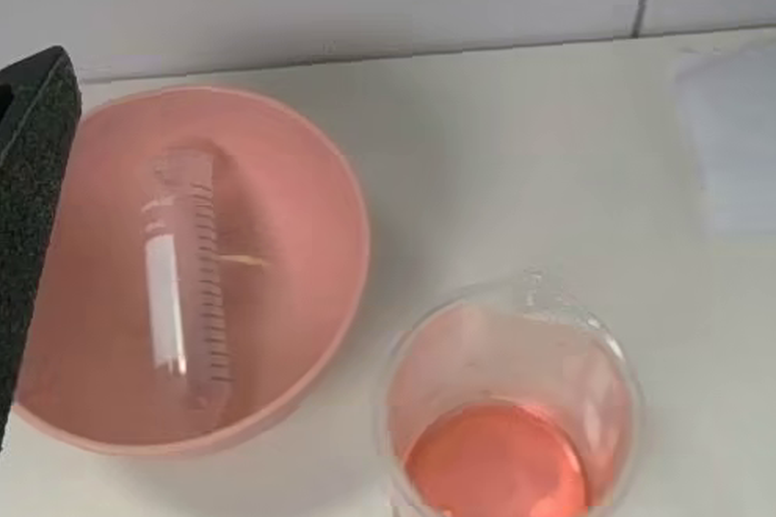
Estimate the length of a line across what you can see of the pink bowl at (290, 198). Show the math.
Physical size ≈ 14.6 cm
Opposite edges: (161, 455), (247, 92)
Apparent size = √((247 − 161)² + (455 − 92)²) = 373 px
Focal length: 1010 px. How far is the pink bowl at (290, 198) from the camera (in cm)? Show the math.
Distance from the camera = focal length × physical size ÷ apparent size = 1010 × 14.6 ÷ 373 = 39.5 cm
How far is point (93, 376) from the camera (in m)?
0.408
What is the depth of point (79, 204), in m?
0.423
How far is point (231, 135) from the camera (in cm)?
42.8
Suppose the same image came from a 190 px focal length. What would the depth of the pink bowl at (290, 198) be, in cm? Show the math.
Distance from the camera = focal length × physical size ÷ apparent size = 190 × 14.6 ÷ 373 = 7.4 cm
